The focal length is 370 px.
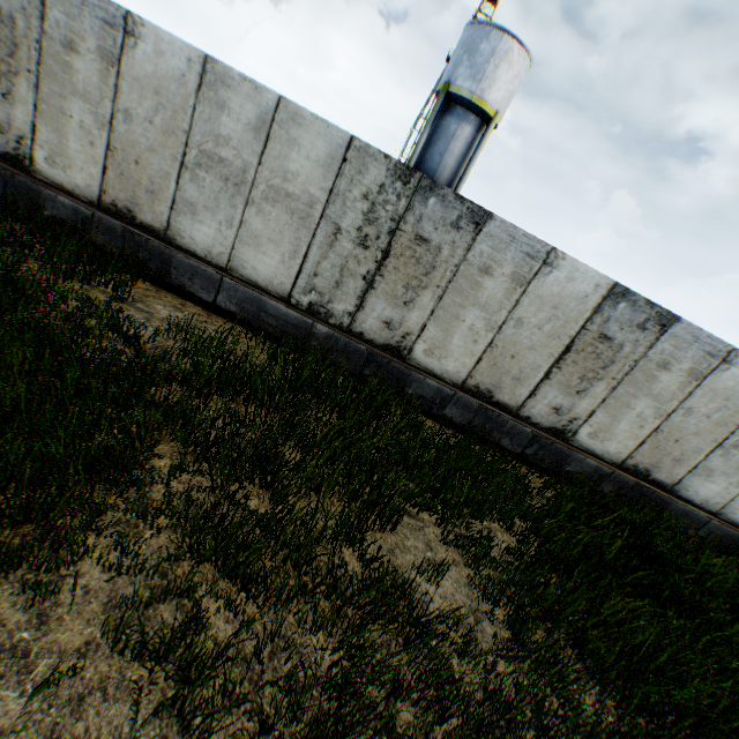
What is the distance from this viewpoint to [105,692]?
7.45 feet

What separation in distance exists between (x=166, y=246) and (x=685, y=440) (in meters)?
10.4

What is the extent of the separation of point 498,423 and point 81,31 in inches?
370

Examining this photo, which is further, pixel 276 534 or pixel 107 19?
pixel 107 19

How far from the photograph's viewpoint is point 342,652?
3.07 metres

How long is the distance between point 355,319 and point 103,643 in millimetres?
5411

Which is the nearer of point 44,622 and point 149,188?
point 44,622

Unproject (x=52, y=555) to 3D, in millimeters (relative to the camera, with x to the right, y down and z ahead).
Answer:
(-2215, 1303, 2582)

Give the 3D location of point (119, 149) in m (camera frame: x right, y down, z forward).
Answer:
(-4.14, -3.65, 6.12)

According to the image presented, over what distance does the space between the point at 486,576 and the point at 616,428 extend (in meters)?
4.51

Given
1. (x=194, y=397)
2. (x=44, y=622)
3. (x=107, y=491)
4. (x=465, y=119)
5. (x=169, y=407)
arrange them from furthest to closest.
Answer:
(x=465, y=119), (x=194, y=397), (x=169, y=407), (x=107, y=491), (x=44, y=622)

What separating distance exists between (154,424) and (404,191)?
4923 millimetres

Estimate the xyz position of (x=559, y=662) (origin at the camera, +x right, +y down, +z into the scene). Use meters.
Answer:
(1.91, 2.94, 3.71)

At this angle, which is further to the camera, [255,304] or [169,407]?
[255,304]

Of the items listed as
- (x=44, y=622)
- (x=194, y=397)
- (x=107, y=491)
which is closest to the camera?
(x=44, y=622)

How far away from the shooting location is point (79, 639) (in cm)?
242

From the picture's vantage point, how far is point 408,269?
21.1 ft

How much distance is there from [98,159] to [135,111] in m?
1.07

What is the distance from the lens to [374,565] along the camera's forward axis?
3.95 m

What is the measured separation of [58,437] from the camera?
3227 mm

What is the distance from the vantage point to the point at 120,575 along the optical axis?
2801 mm

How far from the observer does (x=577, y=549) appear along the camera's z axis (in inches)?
201

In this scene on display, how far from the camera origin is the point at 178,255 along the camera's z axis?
6.68 metres
